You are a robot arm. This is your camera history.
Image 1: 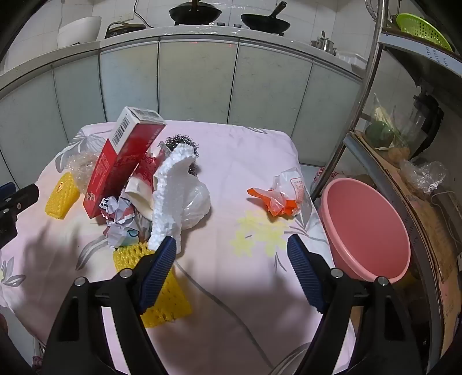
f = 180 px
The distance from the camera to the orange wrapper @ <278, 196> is 8.1 inches.
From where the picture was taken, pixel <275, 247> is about 7.8 inches away.
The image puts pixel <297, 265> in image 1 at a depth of 3.8 inches.
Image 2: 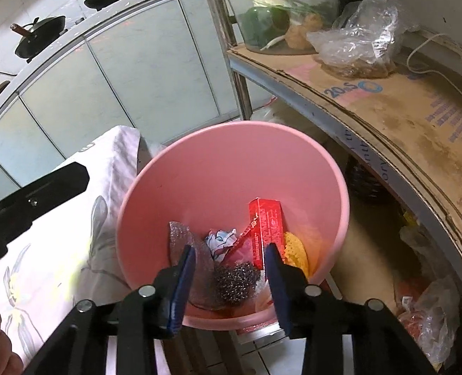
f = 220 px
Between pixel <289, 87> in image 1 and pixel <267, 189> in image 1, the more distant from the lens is pixel <289, 87> in image 1.
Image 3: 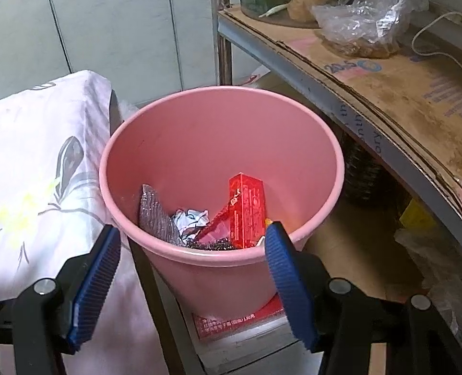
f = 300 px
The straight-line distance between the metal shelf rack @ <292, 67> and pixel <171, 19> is 29.6 inches.
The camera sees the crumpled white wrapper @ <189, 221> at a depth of 15.9 inches.
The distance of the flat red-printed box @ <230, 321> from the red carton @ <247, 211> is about 6.3 inches.
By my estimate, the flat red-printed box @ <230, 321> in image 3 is 15.1 inches from the camera.
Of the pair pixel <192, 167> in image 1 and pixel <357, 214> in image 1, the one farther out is pixel <357, 214> in image 1.
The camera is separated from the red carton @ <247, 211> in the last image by 15.0 inches.
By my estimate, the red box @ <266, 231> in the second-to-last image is 12.0 inches from the camera.
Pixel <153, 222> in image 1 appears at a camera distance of 5.7 inches.
